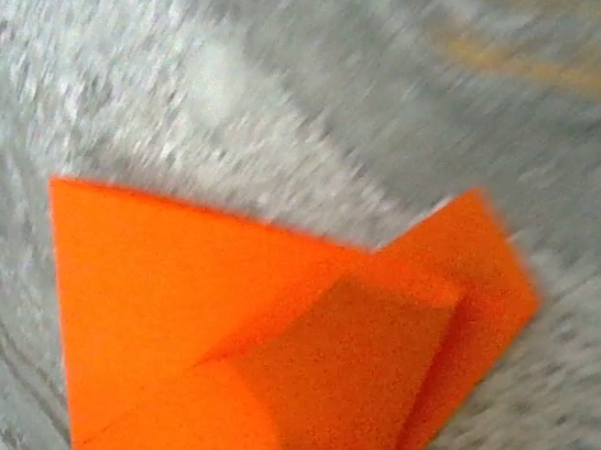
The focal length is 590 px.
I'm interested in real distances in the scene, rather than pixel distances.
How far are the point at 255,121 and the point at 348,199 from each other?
18 millimetres

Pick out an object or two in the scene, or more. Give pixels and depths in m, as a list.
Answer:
- paper [257,347]: 0.089 m

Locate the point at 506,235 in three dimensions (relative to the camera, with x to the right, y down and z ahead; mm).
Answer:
(23, 1, 68)

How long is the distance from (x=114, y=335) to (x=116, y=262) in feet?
0.048

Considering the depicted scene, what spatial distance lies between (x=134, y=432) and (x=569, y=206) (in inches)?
3.46

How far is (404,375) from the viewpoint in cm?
7.6

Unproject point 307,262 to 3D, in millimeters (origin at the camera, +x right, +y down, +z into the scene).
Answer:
(1, 5, 82)

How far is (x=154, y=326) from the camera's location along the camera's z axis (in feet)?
0.335

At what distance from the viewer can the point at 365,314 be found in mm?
78

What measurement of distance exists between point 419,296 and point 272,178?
0.089 ft

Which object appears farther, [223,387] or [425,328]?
[223,387]

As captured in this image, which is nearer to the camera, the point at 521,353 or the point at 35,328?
the point at 521,353

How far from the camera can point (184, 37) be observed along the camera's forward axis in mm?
91

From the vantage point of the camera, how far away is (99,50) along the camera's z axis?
10.2 cm

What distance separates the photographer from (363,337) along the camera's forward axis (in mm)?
78

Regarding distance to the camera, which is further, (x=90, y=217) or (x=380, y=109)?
(x=90, y=217)

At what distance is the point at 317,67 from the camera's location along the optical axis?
7.8cm

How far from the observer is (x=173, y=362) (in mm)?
101
